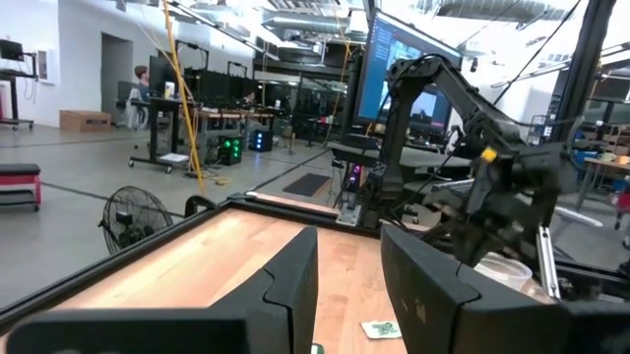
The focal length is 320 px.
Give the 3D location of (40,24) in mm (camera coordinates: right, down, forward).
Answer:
(-4564, -2577, 5209)

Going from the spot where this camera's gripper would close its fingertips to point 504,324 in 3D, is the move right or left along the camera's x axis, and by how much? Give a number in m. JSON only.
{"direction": "right", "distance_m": 0.017}

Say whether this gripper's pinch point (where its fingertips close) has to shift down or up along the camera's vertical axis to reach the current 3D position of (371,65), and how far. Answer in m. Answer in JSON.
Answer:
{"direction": "up", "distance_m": 0.452}

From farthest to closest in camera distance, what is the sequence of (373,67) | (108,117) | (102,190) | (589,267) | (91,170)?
(108,117), (91,170), (102,190), (373,67), (589,267)

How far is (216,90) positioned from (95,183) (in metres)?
2.250

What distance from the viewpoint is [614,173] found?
4666mm

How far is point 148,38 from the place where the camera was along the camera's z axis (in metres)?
6.062

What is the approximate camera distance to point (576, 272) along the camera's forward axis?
0.693 m

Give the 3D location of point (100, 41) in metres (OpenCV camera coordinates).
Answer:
(-3.964, -2.534, 5.765)

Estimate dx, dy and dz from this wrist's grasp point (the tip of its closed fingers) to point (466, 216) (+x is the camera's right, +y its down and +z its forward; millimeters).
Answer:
(216, 37, 374)

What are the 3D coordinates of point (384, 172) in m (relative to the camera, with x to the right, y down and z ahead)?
(0.156, -0.018, 0.744)

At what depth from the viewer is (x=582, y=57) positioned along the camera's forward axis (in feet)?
2.041

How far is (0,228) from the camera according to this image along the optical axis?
2258 millimetres

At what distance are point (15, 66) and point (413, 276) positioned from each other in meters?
7.118

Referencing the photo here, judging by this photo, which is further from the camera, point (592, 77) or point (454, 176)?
point (454, 176)

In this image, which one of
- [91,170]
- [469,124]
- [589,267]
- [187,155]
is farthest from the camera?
[187,155]

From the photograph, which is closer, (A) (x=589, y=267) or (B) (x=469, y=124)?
(B) (x=469, y=124)

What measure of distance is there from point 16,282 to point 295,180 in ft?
11.217

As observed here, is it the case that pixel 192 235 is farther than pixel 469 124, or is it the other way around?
pixel 192 235

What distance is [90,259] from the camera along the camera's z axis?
6.653 feet

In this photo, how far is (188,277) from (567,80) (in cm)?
81.8

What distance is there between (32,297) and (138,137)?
21.003 ft

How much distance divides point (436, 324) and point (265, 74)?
6545mm

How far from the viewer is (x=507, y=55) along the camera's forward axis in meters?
4.955

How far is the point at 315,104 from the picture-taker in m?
6.300

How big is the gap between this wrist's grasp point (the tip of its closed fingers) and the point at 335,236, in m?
0.646

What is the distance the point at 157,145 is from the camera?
4542 millimetres
